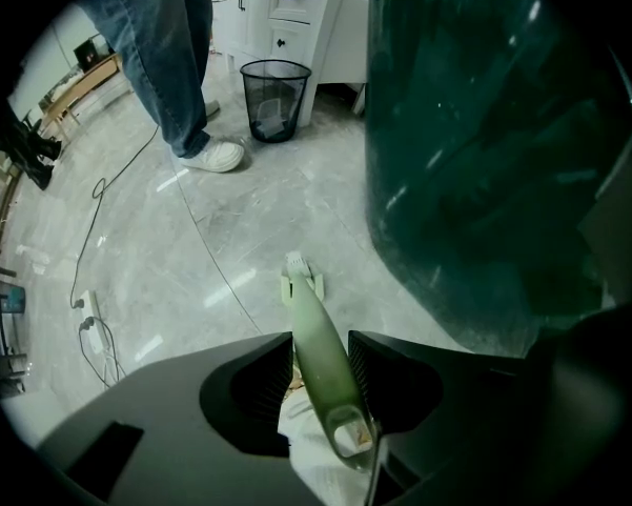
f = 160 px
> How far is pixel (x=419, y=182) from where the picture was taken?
~8.3 in
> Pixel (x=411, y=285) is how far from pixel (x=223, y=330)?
~23.0 in
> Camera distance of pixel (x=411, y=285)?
~18.1 in
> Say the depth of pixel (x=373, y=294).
~19.2 in
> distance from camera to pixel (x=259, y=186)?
~19.9 in
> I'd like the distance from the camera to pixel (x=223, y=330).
~15.1 in
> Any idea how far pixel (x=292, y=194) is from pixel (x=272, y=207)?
~3.3 in
